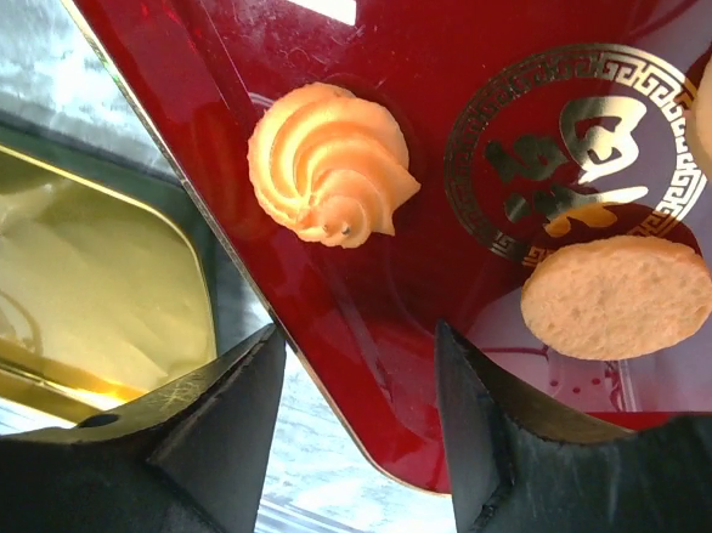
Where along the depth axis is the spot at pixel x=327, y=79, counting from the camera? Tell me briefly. Approximately 4.2 inches.
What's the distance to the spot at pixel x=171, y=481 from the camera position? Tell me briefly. Looks like 2.7 inches.
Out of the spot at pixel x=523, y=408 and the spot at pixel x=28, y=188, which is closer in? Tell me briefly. It looks like the spot at pixel x=523, y=408 is nearer.
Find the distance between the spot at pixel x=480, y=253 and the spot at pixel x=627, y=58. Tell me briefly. They're about 2.2 inches apart.
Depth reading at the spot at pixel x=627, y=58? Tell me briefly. The depth is 3.4 inches.
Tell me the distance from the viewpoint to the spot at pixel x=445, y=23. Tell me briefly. It's about 3.6 inches away.
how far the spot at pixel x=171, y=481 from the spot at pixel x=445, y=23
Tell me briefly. ~3.7 inches
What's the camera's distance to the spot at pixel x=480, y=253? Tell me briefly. It's about 4.9 inches away.
